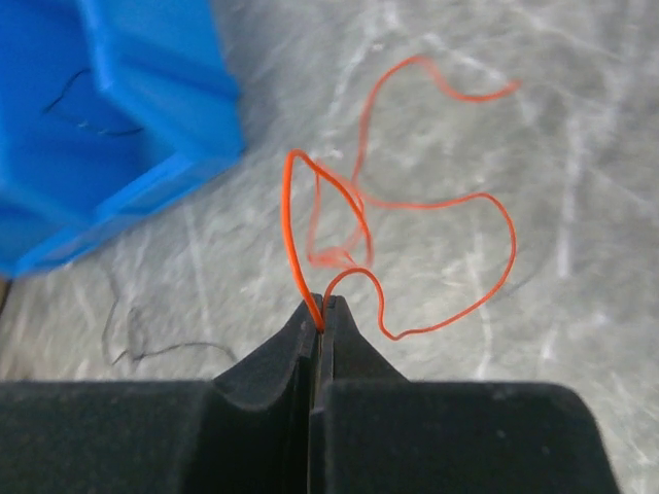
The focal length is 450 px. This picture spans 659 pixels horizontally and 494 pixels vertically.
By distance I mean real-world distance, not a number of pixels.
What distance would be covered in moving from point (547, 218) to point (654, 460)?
12.6 centimetres

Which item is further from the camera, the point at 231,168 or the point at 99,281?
the point at 99,281

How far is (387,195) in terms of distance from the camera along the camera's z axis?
0.279m

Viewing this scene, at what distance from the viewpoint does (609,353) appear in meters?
0.216

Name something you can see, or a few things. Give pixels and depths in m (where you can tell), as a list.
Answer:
- two-compartment blue bin (154, 62): 0.283 m
- thin orange cable (514, 245)

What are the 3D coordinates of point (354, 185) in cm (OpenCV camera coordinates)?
(1.7, -4.0, 29.2)

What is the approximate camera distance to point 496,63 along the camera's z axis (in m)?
0.239

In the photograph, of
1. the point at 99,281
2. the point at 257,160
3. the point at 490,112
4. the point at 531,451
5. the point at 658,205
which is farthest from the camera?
the point at 99,281

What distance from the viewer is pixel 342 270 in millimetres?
300

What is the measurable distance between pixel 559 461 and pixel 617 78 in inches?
9.38

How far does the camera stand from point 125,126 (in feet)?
1.360

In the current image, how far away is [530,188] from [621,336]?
0.279 feet

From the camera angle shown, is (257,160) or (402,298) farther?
(257,160)

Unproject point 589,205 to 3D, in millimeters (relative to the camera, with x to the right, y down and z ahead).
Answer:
(130, -21, 218)

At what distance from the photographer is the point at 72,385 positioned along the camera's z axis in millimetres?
34

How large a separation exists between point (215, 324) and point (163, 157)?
0.503ft

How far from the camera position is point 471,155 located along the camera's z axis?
0.250 meters

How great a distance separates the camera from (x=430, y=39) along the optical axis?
26.0 cm
